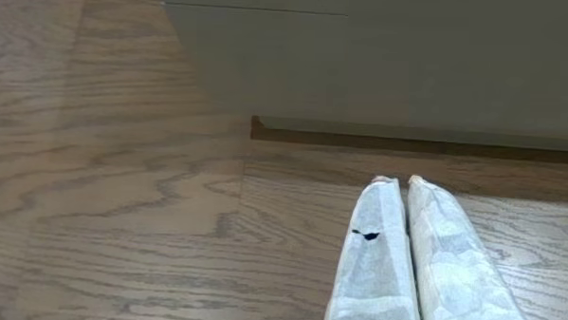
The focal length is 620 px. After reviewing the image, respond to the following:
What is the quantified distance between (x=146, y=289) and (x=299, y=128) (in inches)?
12.79

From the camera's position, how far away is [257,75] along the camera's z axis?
77.8cm

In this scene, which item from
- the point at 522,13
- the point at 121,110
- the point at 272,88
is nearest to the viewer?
the point at 522,13

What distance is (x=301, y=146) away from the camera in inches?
37.95

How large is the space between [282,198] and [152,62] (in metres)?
0.32

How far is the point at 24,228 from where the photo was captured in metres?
0.96

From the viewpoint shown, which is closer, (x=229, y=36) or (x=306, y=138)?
(x=229, y=36)

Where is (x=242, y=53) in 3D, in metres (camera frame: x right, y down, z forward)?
(-0.045, -0.119, 0.732)

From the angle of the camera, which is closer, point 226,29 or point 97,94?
point 226,29

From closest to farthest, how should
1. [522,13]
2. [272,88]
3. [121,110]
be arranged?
1. [522,13]
2. [272,88]
3. [121,110]

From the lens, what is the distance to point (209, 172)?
963 mm

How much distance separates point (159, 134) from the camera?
995 mm

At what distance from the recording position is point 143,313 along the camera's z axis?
891 mm

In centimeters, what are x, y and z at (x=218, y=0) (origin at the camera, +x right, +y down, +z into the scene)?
(-6.1, -15.4, 63.9)

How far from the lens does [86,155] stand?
3.259 ft

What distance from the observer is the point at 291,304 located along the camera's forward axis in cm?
87.5

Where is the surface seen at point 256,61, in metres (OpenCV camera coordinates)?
(-0.029, -0.113, 0.747)

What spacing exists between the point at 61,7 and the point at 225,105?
15.96 inches

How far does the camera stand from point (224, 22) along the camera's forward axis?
2.217 feet

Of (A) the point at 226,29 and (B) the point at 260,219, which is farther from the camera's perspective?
(B) the point at 260,219

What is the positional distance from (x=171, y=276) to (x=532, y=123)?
0.55 metres

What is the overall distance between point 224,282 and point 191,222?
105 mm

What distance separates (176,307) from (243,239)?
135 mm
